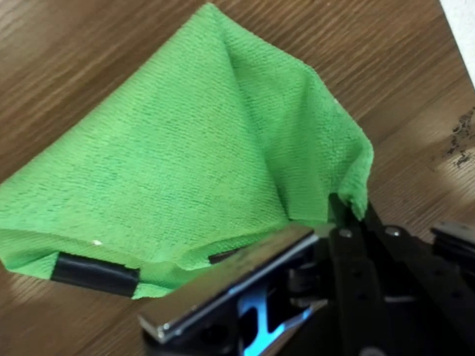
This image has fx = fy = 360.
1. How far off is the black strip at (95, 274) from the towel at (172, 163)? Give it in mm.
That's roughly 88 mm.
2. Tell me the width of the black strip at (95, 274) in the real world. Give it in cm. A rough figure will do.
I'd say 2 cm.
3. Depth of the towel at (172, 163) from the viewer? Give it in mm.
211 mm or so.
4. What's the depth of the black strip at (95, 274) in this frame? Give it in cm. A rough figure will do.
23 cm or so.
